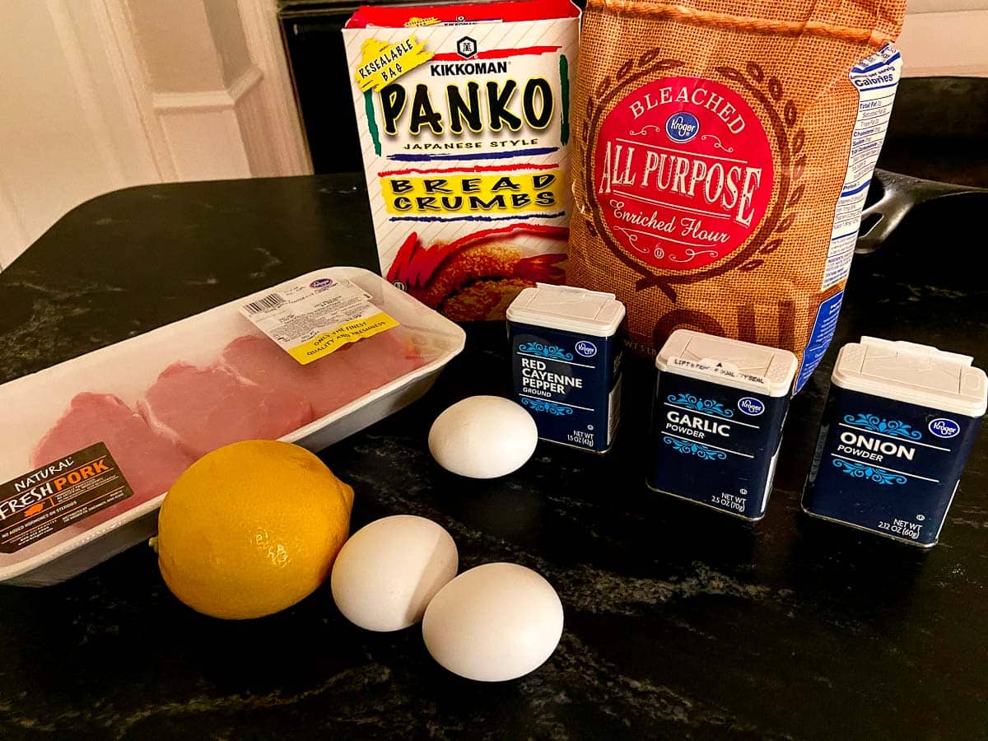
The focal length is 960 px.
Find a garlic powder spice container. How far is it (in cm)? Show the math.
Location: (720, 420)
Edge pixels: (715, 509), (721, 339)
Span in pixels = sqrt((721 - 715)^2 + (509 - 339)^2) = 170 px
Real span: about 7.5 cm
Distance from the camera = focal length * real span / span in pixels = 960 * 7.5 / 170 = 42.4 cm
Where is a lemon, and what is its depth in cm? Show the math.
Location: (252, 528)
Edge pixels: (165, 578), (339, 479)
Span in pixels = sqrt((339 - 165)^2 + (578 - 479)^2) = 200 px
Real span: about 8.2 cm
Distance from the camera = focal length * real span / span in pixels = 960 * 8.2 / 200 = 39.4 cm
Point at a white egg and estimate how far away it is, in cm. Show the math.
Location: (493, 622)
Edge pixels: (423, 637), (561, 608)
Span in pixels = sqrt((561 - 423)^2 + (637 - 608)^2) = 141 px
Real span: about 5.4 cm
Distance from the camera = focal length * real span / span in pixels = 960 * 5.4 / 141 = 36.8 cm
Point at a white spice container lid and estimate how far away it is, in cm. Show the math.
Location: (728, 362)
Edge pixels: (660, 350), (794, 375)
Span in pixels = sqrt((794 - 660)^2 + (375 - 350)^2) = 136 px
Real span: about 5.9 cm
Distance from the camera = focal length * real span / span in pixels = 960 * 5.9 / 136 = 41.6 cm
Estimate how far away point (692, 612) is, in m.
0.401
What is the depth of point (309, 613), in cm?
40.7
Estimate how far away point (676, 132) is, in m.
0.467
